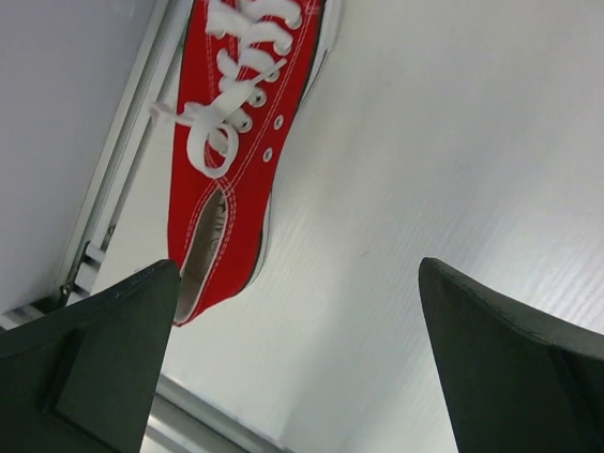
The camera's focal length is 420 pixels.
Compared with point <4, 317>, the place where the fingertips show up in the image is higher.
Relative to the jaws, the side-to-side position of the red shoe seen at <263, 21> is 1.8 cm to the left.
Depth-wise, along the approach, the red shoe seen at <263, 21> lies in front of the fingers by 13.6 cm.
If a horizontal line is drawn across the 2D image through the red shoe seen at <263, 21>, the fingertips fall below it.
